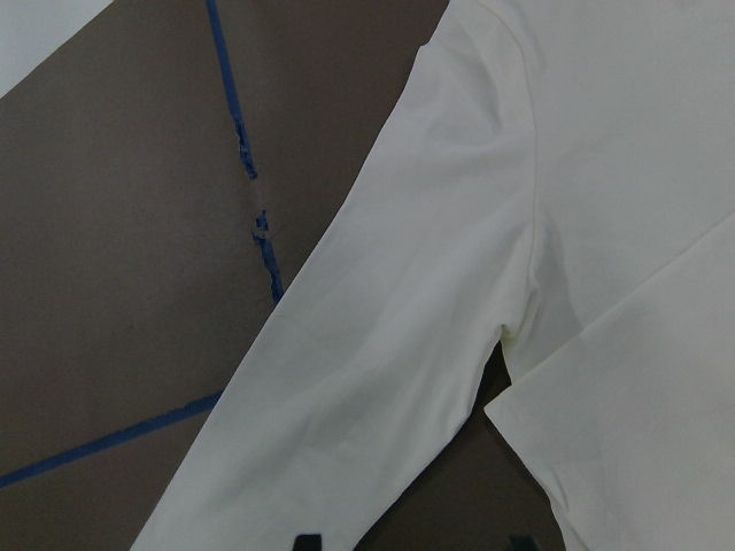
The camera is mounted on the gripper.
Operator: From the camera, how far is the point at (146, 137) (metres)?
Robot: 0.463 metres
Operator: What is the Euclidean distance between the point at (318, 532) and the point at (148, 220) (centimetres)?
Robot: 28.0 centimetres
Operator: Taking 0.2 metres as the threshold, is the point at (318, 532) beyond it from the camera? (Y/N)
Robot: Y
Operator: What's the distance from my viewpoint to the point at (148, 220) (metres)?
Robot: 0.444 metres
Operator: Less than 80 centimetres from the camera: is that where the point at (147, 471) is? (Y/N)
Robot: Y
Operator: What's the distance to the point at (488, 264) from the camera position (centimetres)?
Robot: 29.9 centimetres
